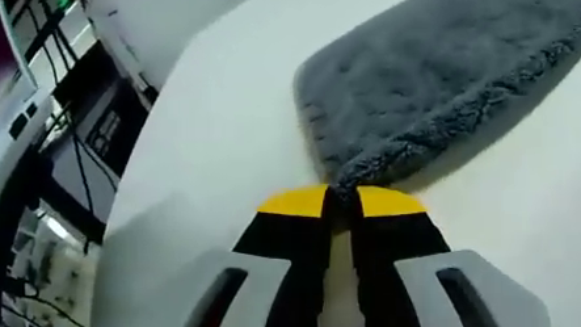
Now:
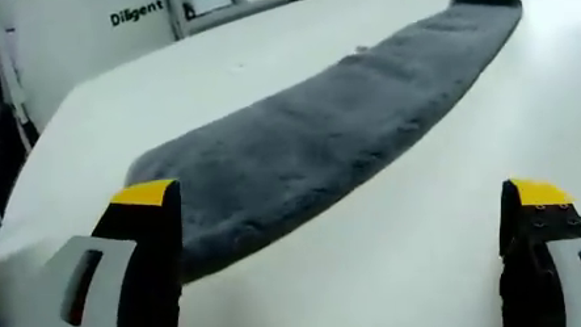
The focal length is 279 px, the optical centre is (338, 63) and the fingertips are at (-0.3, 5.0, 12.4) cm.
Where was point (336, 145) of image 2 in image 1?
[551, 2]
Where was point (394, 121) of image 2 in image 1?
out of view
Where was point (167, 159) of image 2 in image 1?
[348, 51]
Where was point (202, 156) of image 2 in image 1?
[397, 35]
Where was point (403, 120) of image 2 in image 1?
out of view
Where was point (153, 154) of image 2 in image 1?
[326, 52]
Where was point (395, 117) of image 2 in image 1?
out of view
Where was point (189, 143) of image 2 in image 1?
[373, 28]
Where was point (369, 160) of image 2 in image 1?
out of view
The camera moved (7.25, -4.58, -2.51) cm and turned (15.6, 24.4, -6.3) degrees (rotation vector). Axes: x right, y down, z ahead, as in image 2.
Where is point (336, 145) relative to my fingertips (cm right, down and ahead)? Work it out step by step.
Same point in image 1: (551, 2)
Lens distortion: too large to triangulate
Depth ≈ 21.8 cm
Right of the camera ≈ -0.2 cm
Down from the camera ≈ 6.6 cm
From the fingertips = (right, down, depth) − fingertips = (-0.2, 6.6, 21.8) − (-0.3, 5.0, 12.4) = (0.1, 1.6, 9.4) cm
Between the fingers? no
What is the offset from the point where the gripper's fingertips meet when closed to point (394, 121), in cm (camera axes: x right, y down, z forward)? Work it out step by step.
Same point in image 1: out of view, so can't triangulate
Depth ≈ 23.5 cm
Right of the camera ≈ 4.8 cm
Down from the camera ≈ 5.1 cm
From the fingertips = (right, down, depth) − fingertips = (4.8, 5.1, 23.5) − (-0.3, 5.0, 12.4) = (5.1, 0.1, 11.1) cm
Between the fingers? no
